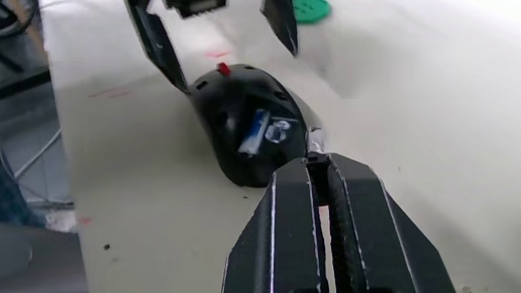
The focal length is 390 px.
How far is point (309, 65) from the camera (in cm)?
31.0
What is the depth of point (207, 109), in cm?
24.9
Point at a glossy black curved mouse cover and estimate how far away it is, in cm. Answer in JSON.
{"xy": [251, 117], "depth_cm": 24.0}
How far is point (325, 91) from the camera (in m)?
0.288
